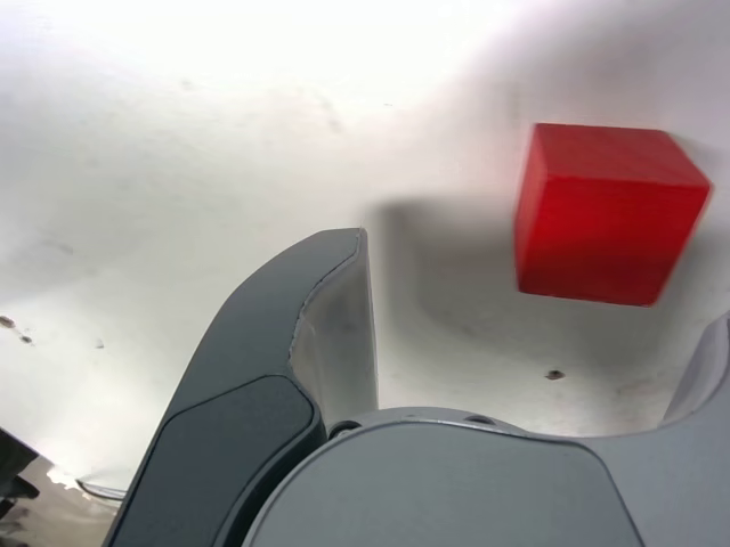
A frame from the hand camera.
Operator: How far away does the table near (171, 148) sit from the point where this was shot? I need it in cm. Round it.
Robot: 18 centimetres
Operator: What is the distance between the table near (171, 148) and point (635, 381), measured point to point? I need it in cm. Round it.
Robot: 23 centimetres
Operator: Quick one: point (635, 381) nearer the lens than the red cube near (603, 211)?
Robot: no
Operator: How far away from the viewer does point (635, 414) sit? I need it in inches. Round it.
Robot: 9 inches
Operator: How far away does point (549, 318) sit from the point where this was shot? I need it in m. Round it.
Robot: 0.19 metres
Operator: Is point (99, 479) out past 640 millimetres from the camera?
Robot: no
